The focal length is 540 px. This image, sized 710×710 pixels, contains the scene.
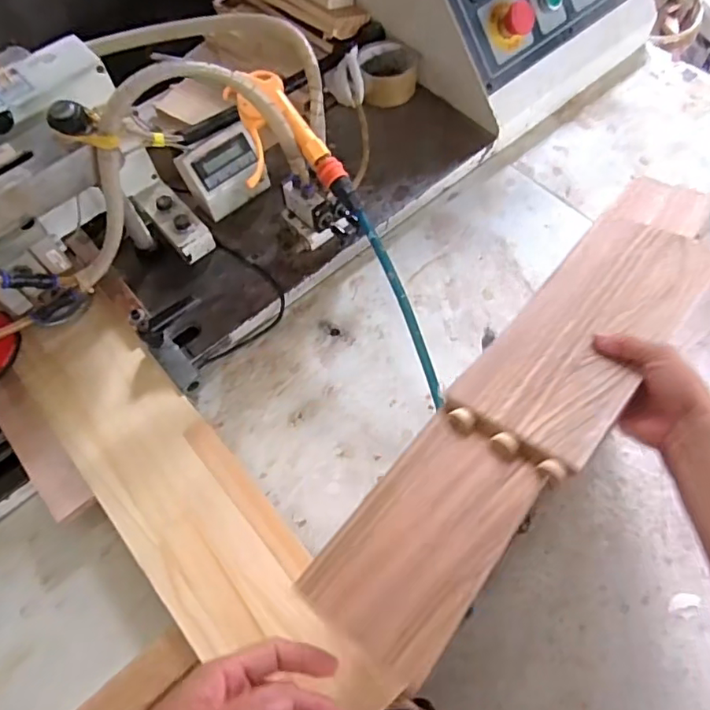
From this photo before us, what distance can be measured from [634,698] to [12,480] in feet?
3.899

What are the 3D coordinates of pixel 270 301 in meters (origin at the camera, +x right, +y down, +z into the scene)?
(-0.100, -0.064, 0.638)

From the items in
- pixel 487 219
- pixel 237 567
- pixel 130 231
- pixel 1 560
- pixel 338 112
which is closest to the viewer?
pixel 237 567

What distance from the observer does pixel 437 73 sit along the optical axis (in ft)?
2.402

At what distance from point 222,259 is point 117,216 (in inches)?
5.51

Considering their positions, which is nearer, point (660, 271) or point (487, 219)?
point (660, 271)

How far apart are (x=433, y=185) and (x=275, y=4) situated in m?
0.371

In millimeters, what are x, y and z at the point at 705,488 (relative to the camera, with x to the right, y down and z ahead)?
(254, 97, 393)

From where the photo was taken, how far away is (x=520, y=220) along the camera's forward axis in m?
0.679

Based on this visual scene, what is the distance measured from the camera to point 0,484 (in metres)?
0.550

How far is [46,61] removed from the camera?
52.8cm

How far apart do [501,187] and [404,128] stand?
156 mm

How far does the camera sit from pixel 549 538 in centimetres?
126.9

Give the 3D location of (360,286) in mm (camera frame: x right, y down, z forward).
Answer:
(6, -83, 656)

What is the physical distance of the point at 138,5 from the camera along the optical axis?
1.617 m

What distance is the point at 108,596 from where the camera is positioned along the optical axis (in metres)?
0.511

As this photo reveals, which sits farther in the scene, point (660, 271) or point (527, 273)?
point (527, 273)

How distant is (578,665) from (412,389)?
0.876 m

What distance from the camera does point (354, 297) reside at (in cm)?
65.0

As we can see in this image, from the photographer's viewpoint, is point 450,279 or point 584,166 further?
point 584,166

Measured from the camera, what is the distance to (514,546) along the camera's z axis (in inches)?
50.78

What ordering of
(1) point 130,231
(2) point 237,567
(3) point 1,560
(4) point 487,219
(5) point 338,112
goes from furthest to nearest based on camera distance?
(5) point 338,112, (4) point 487,219, (1) point 130,231, (3) point 1,560, (2) point 237,567

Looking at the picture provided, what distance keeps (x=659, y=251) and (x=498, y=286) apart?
0.550 feet
